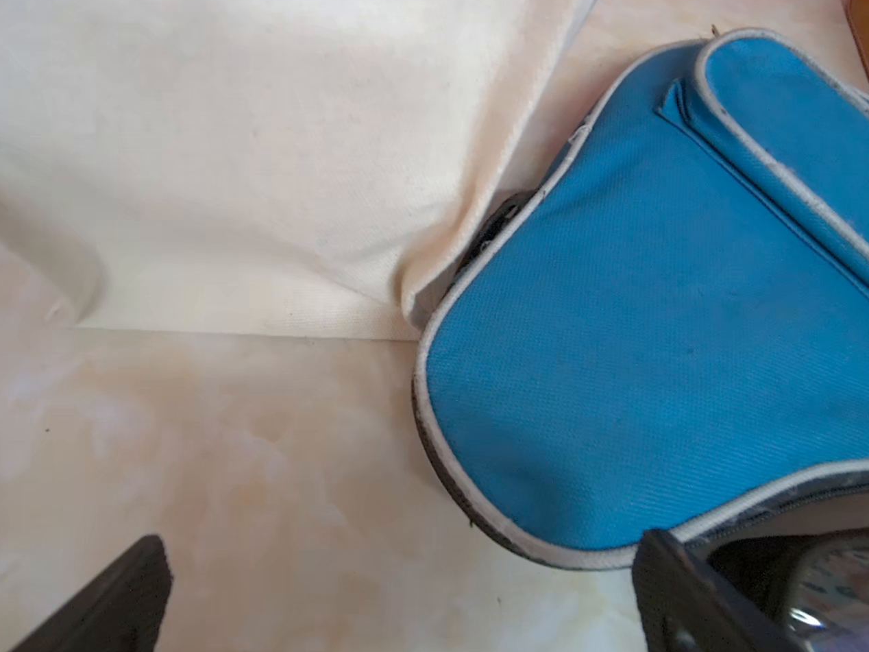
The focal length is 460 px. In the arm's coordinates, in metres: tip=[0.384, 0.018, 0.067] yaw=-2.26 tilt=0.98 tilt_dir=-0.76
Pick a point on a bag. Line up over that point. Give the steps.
Bag: pixel (752, 323)
Going straight down, the gripper lands at: (377, 559)
Gap right in the picture ≈ 0.114 m
Gap up in the picture ≈ 0.060 m
Picture right, in the arm's axes = (cos(yaw), sin(yaw)) = (cos(-2.26), sin(-2.26)) = (-0.636, -0.772)
Picture up, in the arm's axes = (-sin(yaw), cos(yaw)) = (0.772, -0.636)
Move = gap right × picture right + gap up × picture up = 0.114 × (-0.636, -0.772) + 0.060 × (0.772, -0.636) = (-0.026, -0.126) m
Goal = tip + move = (0.384, 0.018) + (-0.026, -0.126) = (0.358, -0.108) m
Length of the move = √((-0.026)² + (-0.126)²) = 0.129 m
Lined up already (within 0.02 m)? 0.129 ≥ 0.02, so no
